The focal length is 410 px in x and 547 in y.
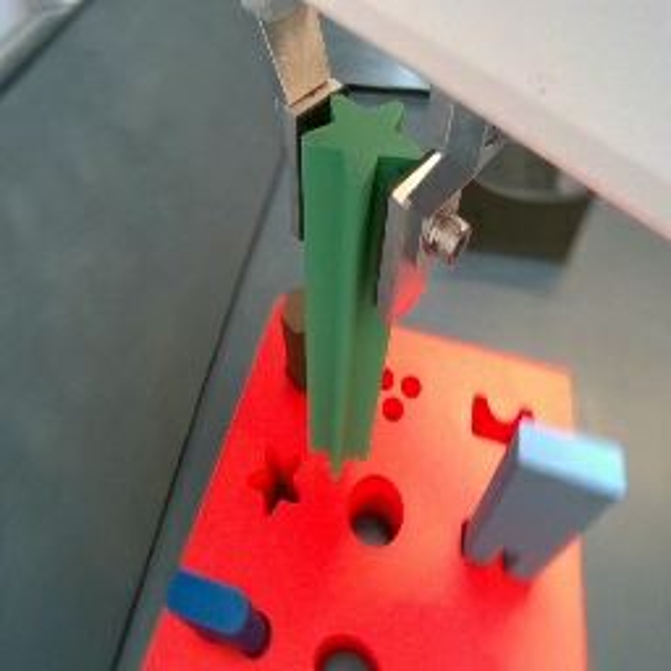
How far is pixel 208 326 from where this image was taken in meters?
0.375

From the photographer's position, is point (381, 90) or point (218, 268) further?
point (381, 90)

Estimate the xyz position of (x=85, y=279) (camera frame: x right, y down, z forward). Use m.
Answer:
(-0.182, -0.034, 0.307)

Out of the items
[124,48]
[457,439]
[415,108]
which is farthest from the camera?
[415,108]

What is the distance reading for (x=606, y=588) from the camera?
10.95 inches

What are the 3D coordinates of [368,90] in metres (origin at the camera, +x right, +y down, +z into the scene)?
(0.058, -0.265, 0.581)

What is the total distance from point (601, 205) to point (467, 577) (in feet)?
1.250

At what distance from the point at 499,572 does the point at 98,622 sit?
0.831 ft

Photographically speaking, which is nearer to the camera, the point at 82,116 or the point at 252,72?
the point at 82,116

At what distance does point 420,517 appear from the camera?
256 mm

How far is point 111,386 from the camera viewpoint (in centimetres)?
30.2

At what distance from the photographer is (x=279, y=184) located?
1.622 feet

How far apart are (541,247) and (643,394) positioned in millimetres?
134

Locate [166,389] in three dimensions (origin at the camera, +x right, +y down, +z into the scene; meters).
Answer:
(-0.131, 0.031, 0.333)

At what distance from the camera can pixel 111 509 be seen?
284 millimetres

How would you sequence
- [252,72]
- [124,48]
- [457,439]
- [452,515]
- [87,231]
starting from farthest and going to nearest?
1. [252,72]
2. [124,48]
3. [87,231]
4. [457,439]
5. [452,515]

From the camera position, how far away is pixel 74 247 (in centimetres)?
30.6

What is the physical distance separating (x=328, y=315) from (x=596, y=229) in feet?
1.356

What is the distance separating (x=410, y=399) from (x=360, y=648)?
12.4 centimetres

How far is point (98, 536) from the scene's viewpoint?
274 mm

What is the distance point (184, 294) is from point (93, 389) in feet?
0.330

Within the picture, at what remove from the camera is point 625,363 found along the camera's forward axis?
0.360 meters

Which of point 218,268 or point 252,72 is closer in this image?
point 218,268
